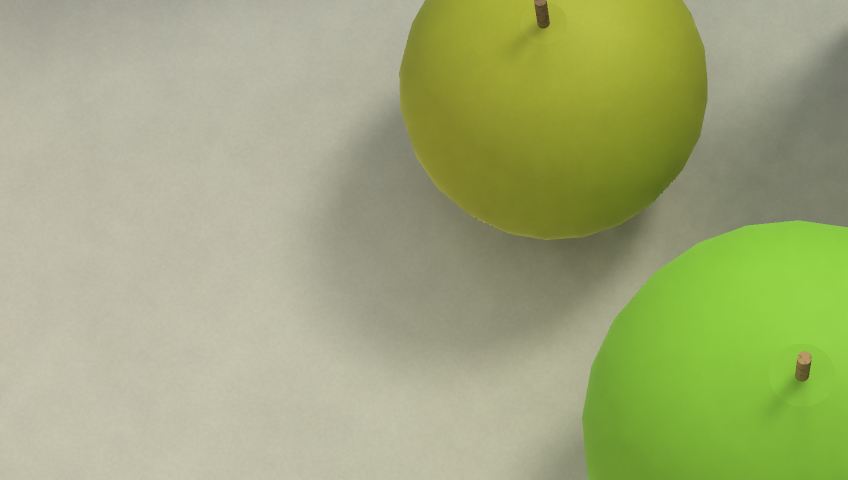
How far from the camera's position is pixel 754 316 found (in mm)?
400

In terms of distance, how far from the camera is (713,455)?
0.394 meters

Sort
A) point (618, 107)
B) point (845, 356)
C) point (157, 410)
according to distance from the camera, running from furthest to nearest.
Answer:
point (157, 410)
point (618, 107)
point (845, 356)

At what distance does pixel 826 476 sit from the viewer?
1.276 feet

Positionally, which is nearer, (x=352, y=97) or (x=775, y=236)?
(x=775, y=236)

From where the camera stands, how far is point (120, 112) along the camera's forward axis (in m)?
0.513

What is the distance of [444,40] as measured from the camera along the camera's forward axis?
44.8 centimetres

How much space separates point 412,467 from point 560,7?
0.106 meters

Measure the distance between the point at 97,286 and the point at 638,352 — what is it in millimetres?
145

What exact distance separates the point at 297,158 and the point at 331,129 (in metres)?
0.010

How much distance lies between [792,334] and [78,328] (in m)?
0.176

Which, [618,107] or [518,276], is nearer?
[618,107]

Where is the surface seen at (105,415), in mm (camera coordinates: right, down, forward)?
(-71, 39, 487)

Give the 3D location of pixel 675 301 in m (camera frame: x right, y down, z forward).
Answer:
(0.047, 0.012, 0.410)

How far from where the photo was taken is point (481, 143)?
444mm

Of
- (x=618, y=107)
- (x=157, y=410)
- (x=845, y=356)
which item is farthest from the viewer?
(x=157, y=410)

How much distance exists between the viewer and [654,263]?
484mm

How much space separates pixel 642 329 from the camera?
412 mm

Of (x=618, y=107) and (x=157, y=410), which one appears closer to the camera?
(x=618, y=107)

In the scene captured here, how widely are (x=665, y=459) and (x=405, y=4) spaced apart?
15.7 cm

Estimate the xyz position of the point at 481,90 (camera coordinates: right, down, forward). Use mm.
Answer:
(12, -30, 441)

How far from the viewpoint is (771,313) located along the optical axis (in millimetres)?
399

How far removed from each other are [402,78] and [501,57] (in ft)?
0.101
